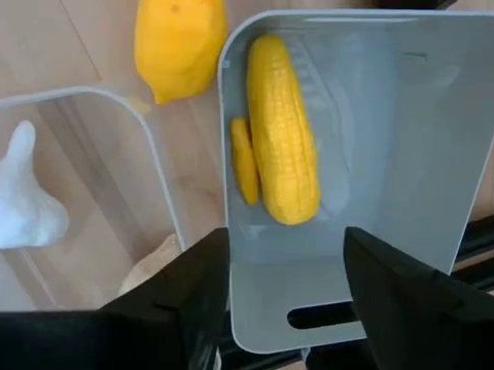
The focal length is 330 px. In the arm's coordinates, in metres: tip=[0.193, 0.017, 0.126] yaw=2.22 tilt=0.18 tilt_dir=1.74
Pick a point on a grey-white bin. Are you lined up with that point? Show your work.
Grey-white bin: at (407, 72)
Going straight down, the gripper lands at: (243, 139)
Offset right in the picture: about 0.108 m
Offset up in the picture: about 0.038 m
Picture right, in the arm's axes = (cos(yaw), sin(yaw)) = (cos(2.22), sin(2.22)) = (-0.605, 0.797)
Picture up, in the arm's axes = (-sin(yaw), cos(yaw)) = (-0.797, -0.605)
Move = offset right * picture right + offset up * picture up = 0.108 * (-0.605, 0.797) + 0.038 * (-0.797, -0.605) = (-0.096, 0.063) m
New position = tip + move = (0.193, 0.017) + (-0.096, 0.063) = (0.097, 0.080) m
Distance to move = sqrt((-0.096)^2 + 0.063^2) = 0.115 m
Lined up (within 0.02 m)? 0.115 >= 0.02, so no
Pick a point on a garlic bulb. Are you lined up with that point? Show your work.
Garlic bulb: at (1, 215)
Going straight down, the gripper lands at: (243, 139)
Offset right in the picture: about -0.132 m
Offset up in the picture: about -0.023 m
Picture right, in the arm's axes = (cos(yaw), sin(yaw)) = (cos(2.22), sin(2.22)) = (-0.605, 0.797)
Picture up, in the arm's axes = (-sin(yaw), cos(yaw)) = (-0.797, -0.605)
Move = offset right * picture right + offset up * picture up = -0.132 * (-0.605, 0.797) + (-0.023) * (-0.797, -0.605) = (0.098, -0.091) m
New position = tip + move = (0.193, 0.017) + (0.098, -0.091) = (0.291, -0.074) m
Distance to move = sqrt(0.098^2 + (-0.091)^2) = 0.134 m
Lined up (within 0.02 m)? 0.134 >= 0.02, so no
